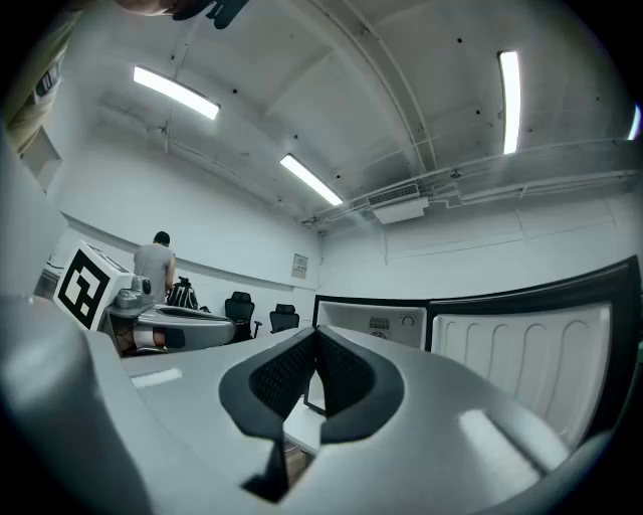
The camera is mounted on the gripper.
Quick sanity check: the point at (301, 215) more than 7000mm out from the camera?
No.
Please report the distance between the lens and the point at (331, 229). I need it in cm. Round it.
Maybe 416cm.
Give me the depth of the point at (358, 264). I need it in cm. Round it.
It's about 337cm away.
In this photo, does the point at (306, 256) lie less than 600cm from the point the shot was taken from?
Yes.
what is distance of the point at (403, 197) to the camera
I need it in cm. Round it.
About 228cm from the camera.
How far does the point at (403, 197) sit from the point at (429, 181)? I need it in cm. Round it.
Just about 64cm.
